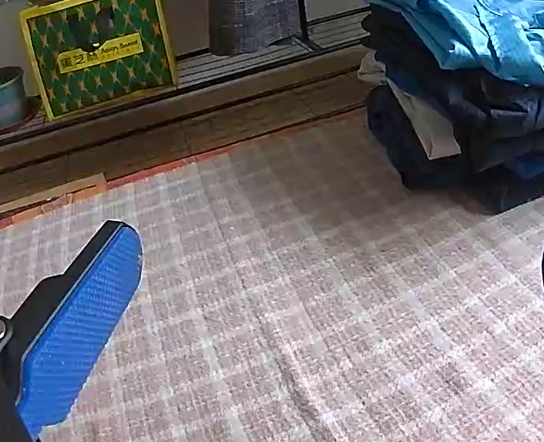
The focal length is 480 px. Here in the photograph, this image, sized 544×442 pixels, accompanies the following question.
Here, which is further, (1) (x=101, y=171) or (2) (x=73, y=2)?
(1) (x=101, y=171)

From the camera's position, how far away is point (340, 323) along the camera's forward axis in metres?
0.442

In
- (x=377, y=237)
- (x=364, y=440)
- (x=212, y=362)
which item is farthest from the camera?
(x=377, y=237)

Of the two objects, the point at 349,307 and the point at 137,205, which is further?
the point at 137,205

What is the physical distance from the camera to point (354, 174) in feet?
2.007

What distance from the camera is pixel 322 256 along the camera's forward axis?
0.514m

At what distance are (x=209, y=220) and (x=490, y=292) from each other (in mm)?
331

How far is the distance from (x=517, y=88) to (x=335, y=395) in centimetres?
33.1

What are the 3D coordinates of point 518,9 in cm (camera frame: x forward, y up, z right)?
(56.7, 28.4, 34.6)

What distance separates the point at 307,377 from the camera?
15.84 inches

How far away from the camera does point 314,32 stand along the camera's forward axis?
1.320m

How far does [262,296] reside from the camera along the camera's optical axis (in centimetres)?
48.5

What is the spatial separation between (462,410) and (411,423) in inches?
1.62

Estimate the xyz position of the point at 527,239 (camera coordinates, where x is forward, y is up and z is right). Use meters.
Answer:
(0.472, -0.032, 0.269)

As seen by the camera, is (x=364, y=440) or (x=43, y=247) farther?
(x=43, y=247)

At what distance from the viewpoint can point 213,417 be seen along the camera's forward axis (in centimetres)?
38.5

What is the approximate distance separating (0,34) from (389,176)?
4.251 feet

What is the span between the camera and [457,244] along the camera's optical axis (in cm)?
48.7

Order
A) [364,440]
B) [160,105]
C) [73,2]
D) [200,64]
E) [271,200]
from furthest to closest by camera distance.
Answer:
[160,105] > [200,64] > [73,2] > [271,200] > [364,440]

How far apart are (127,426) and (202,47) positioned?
1.233m

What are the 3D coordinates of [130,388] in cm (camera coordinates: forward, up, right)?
(41.8, -15.9, -13.0)

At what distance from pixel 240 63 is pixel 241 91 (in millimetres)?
288

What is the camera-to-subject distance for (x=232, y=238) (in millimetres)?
557
